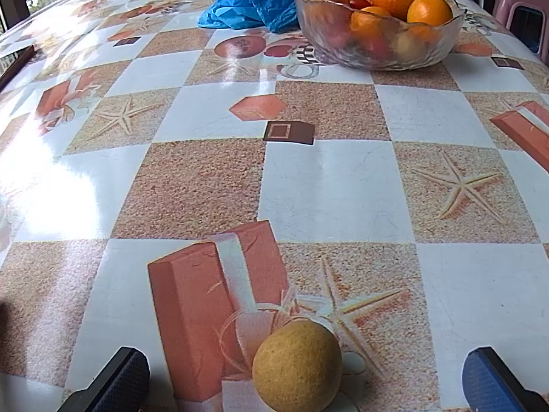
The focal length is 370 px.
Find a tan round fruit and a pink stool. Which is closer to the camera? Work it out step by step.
Tan round fruit: at (298, 362), depth ≈ 9.3 cm
Pink stool: at (520, 6), depth ≈ 114.6 cm
Comparison: 9.3 < 114.6
Closer to the camera: tan round fruit
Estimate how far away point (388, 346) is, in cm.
11.9
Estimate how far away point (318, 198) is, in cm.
16.0
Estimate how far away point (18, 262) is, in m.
0.138
